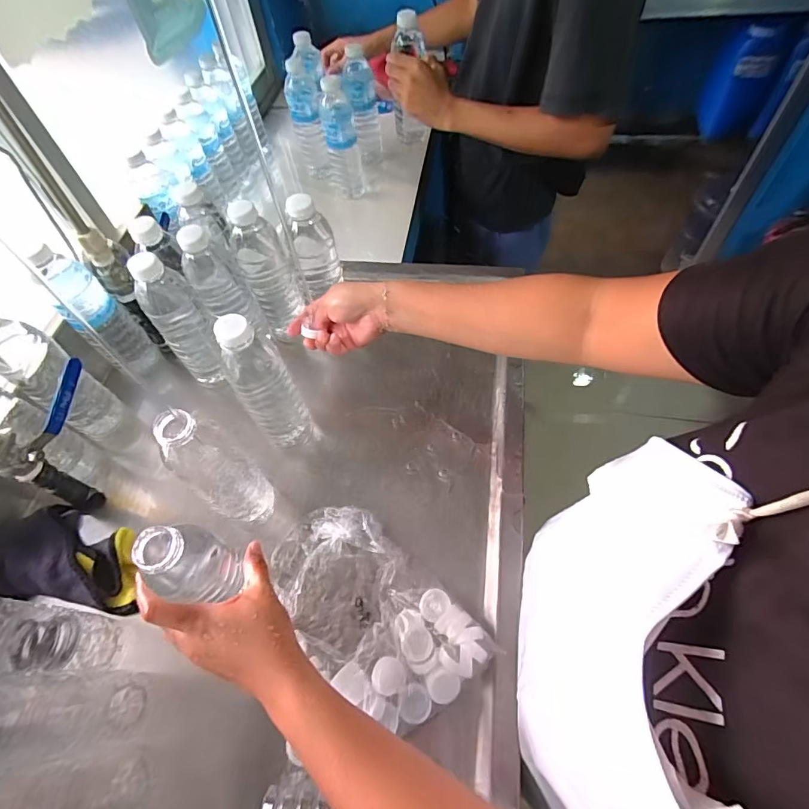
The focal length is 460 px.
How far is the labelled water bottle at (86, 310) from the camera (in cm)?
60.2
